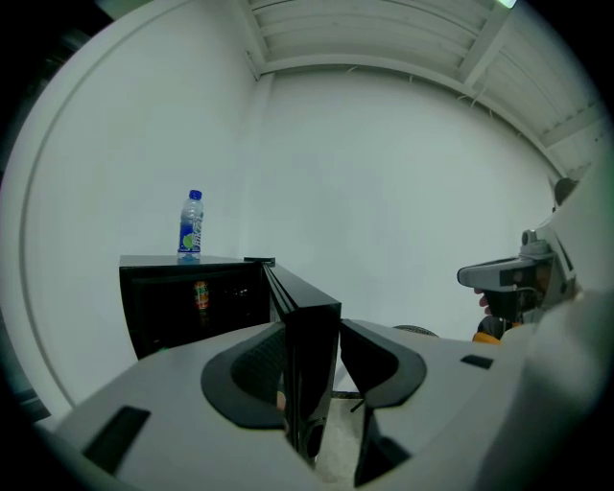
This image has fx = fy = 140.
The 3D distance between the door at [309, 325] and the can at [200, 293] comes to 468 millimeters.
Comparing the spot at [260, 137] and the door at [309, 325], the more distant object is the spot at [260, 137].
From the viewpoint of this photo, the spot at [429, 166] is 703 millimeters away.
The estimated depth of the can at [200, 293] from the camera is 396 millimeters.
